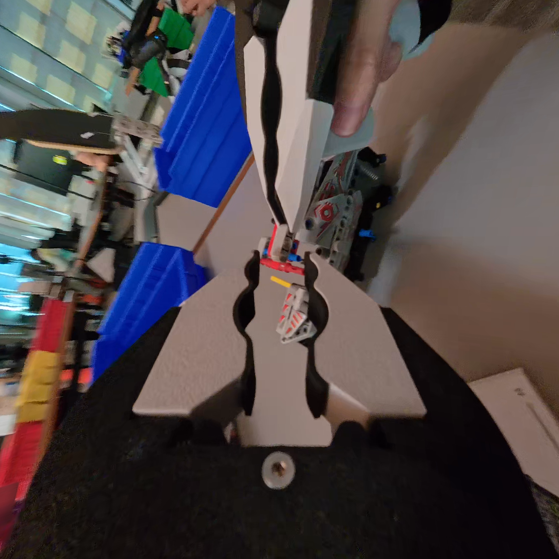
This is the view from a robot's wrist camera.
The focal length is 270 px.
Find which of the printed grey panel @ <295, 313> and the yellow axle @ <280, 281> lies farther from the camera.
The yellow axle.
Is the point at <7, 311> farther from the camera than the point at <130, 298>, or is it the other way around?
The point at <7, 311>.
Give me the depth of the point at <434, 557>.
Approximately 40 millimetres.
